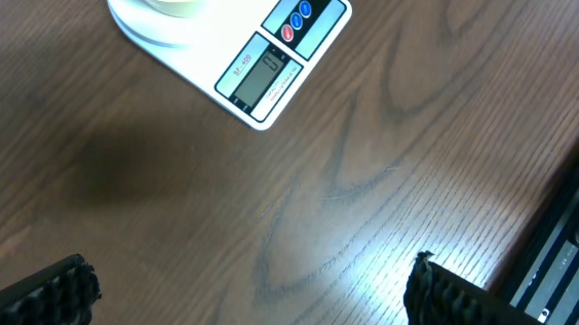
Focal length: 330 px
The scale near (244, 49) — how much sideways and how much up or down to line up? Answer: 0.8 cm left; 3.0 cm up
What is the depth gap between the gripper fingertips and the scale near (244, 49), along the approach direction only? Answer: 24.8 cm
